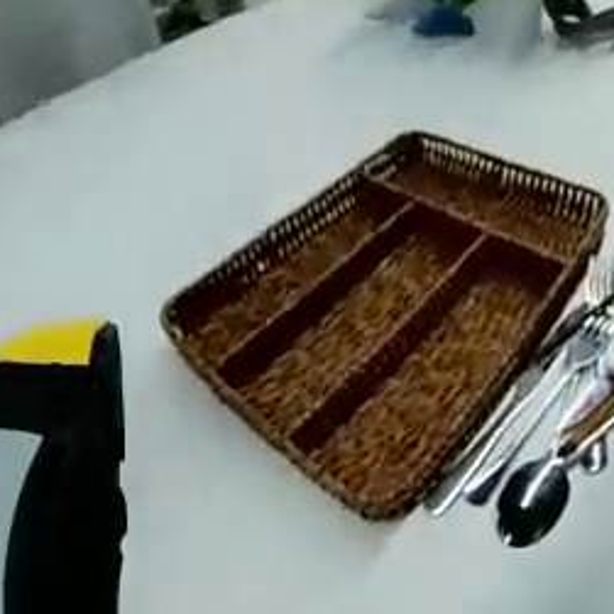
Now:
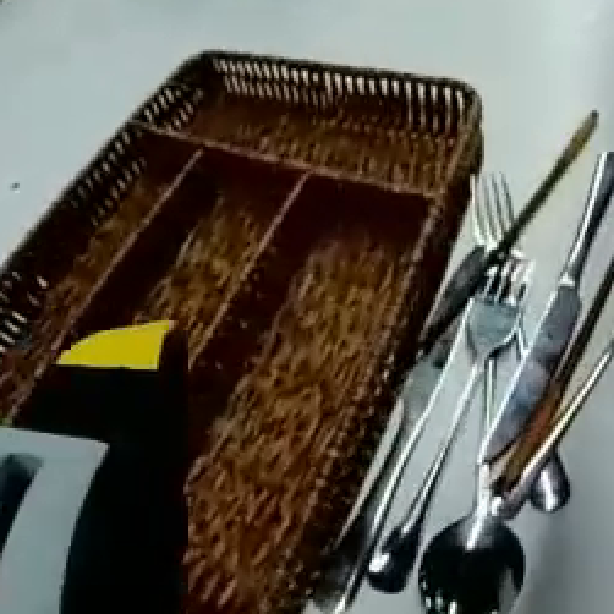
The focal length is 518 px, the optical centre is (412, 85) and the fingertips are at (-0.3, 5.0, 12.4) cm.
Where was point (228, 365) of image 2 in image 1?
[407, 344]
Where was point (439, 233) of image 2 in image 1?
[563, 288]
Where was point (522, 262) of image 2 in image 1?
[612, 318]
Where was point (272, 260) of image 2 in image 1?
[453, 283]
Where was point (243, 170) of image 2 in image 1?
[438, 221]
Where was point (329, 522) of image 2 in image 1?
[449, 452]
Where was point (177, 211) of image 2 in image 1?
[383, 240]
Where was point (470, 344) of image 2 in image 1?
[567, 361]
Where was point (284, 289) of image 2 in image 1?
[453, 305]
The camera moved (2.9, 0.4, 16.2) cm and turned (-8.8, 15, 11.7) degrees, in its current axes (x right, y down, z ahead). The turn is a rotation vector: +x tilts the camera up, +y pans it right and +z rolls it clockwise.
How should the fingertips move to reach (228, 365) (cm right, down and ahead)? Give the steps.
Same point in image 1: (407, 344)
Lens distortion: too large to triangulate
Estimated depth: about 23.4 cm
Right of the camera: about -9.8 cm
Down from the camera: about 14.9 cm
From the fingertips = (right, down, depth) - fingertips = (-9.8, 14.9, 23.4) - (-0.3, 5.0, 12.4) = (-9.5, 9.9, 11.0) cm
Between the fingers? no
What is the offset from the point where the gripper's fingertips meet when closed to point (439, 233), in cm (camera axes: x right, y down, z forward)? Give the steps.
Same point in image 1: (563, 288)
Lens distortion: too large to triangulate
Estimated depth: about 27.5 cm
Right of the camera: about 1.4 cm
Down from the camera: about 8.1 cm
From the fingertips = (right, down, depth) - fingertips = (1.4, 8.1, 27.5) - (-0.3, 5.0, 12.4) = (1.7, 3.1, 15.1) cm
Between the fingers? no
